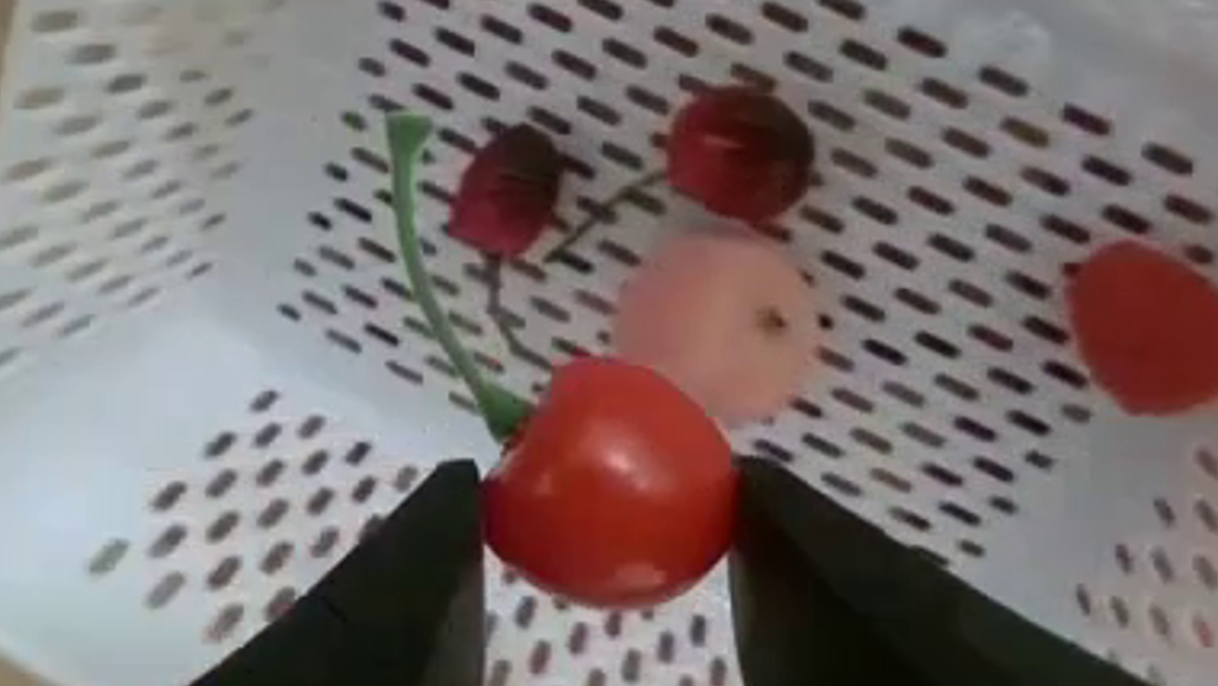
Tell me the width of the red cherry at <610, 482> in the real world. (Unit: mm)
23 mm
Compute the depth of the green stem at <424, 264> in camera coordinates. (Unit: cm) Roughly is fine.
20 cm
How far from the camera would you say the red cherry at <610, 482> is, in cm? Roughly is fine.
10 cm
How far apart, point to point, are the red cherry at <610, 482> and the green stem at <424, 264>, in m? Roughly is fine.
0.12 m
